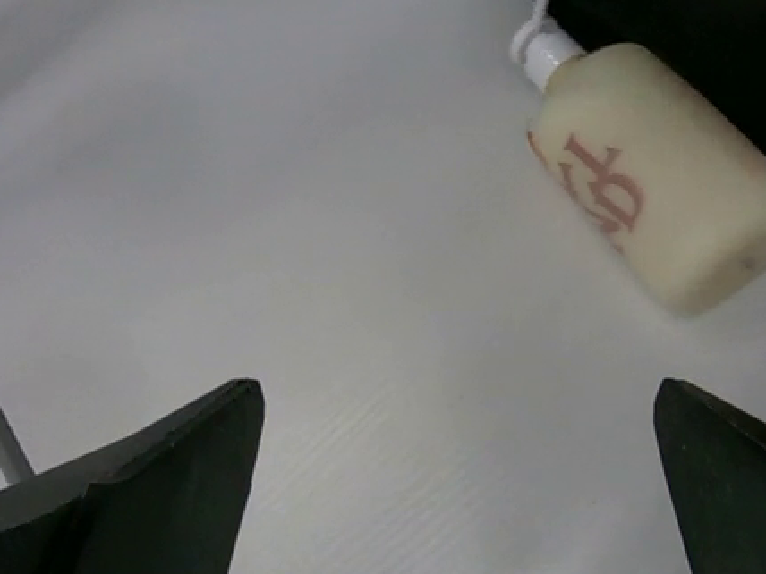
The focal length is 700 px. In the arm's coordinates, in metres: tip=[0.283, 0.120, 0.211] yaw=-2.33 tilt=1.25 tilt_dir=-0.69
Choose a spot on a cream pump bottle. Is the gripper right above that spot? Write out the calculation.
Cream pump bottle: pixel (684, 197)
Spot straight below the gripper: (552, 494)
Error right in the image ~ 0.069 m
Error up in the image ~ 0.109 m
Image right, in the arm's axes = (cos(yaw), sin(yaw)) = (cos(-2.33), sin(-2.33)) = (-0.688, -0.725)
Image up, in the arm's axes = (-sin(yaw), cos(yaw)) = (0.725, -0.688)
Move = error right * image right + error up * image up = 0.069 * (-0.688, -0.725) + 0.109 * (0.725, -0.688) = (0.032, -0.125) m
New position = tip + move = (0.283, 0.120) + (0.032, -0.125) = (0.315, -0.005) m
Length of the move = sqrt(0.032**2 + (-0.125)**2) = 0.129 m
Lined up (within 0.02 m)? 0.129 >= 0.02, so no
